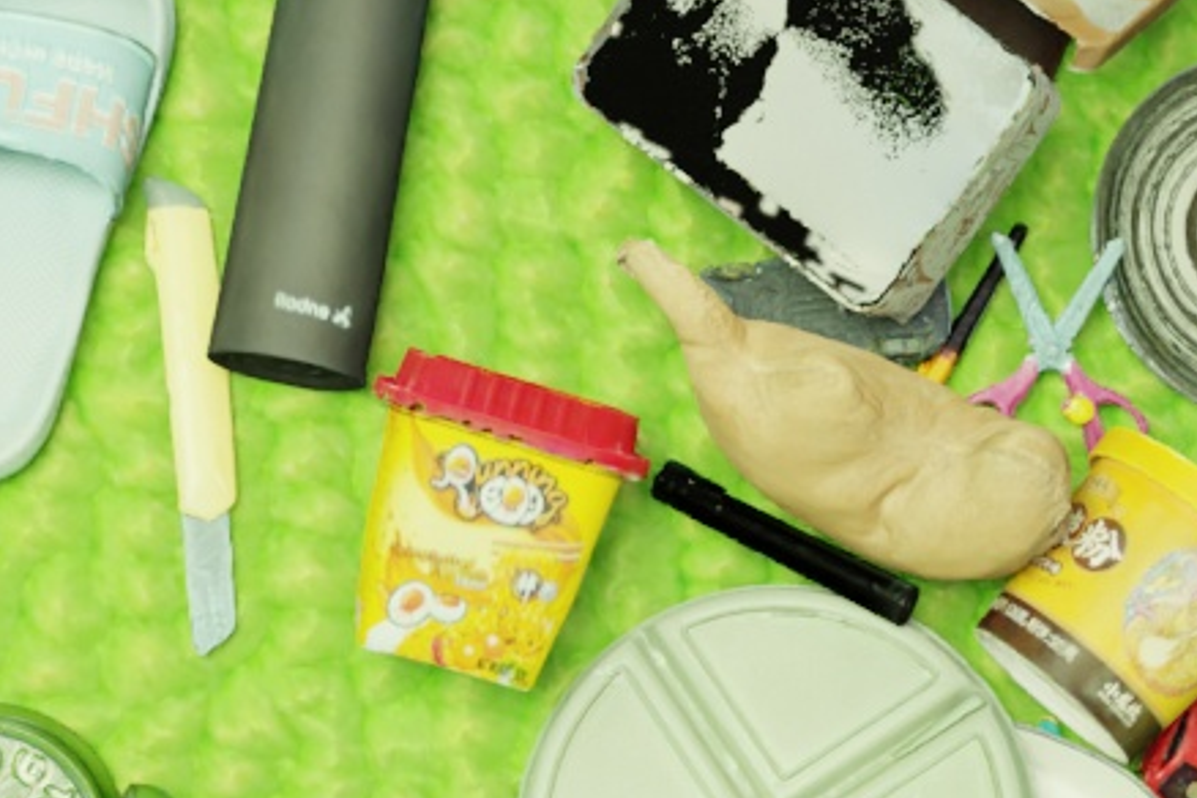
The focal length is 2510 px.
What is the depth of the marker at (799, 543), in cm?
110.6
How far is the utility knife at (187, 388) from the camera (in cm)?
107.7
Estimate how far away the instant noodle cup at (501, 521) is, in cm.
106.4
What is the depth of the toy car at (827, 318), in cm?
114.3
